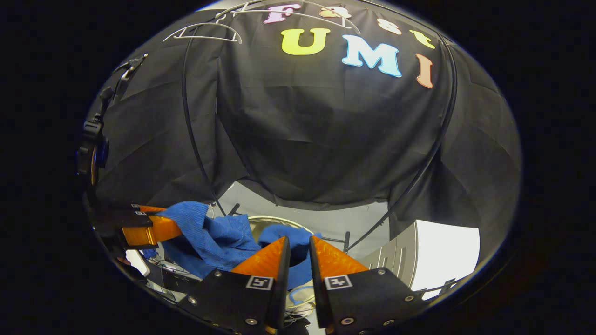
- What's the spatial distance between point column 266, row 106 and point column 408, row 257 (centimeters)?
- 102.8 cm
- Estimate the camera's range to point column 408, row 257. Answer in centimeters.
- 31.2 cm
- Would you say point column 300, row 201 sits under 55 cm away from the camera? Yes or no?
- no
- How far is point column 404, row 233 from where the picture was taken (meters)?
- 0.422 m
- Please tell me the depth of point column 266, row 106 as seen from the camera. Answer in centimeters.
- 76.3 cm
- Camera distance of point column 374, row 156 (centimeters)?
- 88.3 cm
